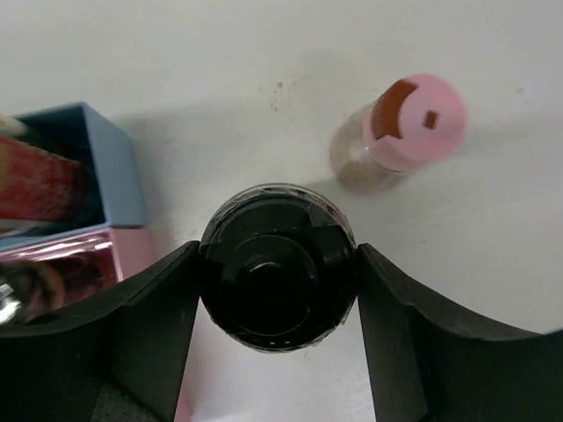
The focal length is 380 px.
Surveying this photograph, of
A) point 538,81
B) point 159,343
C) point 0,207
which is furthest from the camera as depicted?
point 538,81

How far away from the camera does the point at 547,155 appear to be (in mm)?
305

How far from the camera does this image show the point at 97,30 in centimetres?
29.4

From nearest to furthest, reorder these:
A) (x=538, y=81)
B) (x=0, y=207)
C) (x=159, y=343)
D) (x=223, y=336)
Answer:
(x=159, y=343)
(x=0, y=207)
(x=223, y=336)
(x=538, y=81)

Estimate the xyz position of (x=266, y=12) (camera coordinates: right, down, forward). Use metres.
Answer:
(-0.012, -0.160, 0.301)

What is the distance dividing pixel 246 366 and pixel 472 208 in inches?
8.50

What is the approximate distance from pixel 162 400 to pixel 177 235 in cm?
19.1

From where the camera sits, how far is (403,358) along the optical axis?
3.24 inches

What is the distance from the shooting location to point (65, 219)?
223 millimetres

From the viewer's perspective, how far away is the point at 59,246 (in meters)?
0.23

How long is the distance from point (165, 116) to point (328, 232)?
211 mm

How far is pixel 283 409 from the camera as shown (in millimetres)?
286

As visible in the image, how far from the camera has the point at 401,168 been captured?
0.21 metres

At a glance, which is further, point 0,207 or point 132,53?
point 132,53

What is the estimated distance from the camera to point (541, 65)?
30.9 cm

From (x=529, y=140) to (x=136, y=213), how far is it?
314mm

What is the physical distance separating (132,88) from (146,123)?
0.03 m

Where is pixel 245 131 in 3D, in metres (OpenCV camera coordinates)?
(-0.028, -0.062, 0.295)

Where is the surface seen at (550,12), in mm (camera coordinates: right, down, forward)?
(231, -171, 312)

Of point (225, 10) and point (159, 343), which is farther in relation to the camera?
point (225, 10)

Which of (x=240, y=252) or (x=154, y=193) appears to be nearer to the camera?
(x=240, y=252)

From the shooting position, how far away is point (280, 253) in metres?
0.12

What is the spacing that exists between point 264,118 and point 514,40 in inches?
8.76
